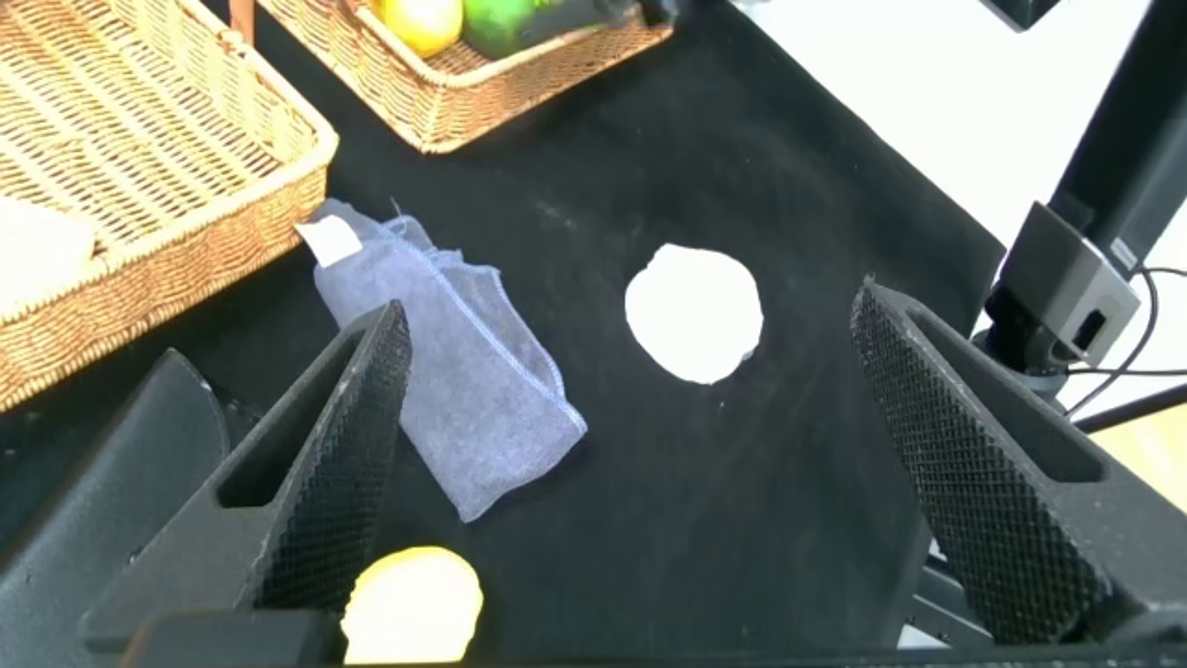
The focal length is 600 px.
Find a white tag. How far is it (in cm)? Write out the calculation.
Position in the image: (327, 234)
Edges: (309, 249), (347, 225)
Span in pixels = sqrt((347 - 309)^2 + (249 - 225)^2) = 45 px
Real span ≈ 2.6 cm
Depth = focal length * real span / span in pixels = 600 * 2.6 / 45 = 34.7 cm
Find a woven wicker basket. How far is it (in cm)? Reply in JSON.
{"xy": [167, 141], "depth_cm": 36.6}
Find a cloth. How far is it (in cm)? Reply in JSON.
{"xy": [492, 423], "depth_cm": 33.6}
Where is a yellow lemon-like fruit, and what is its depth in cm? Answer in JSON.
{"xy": [414, 605], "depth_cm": 25.8}
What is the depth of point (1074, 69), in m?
0.636
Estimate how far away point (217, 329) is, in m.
0.328
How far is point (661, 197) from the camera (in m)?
0.531
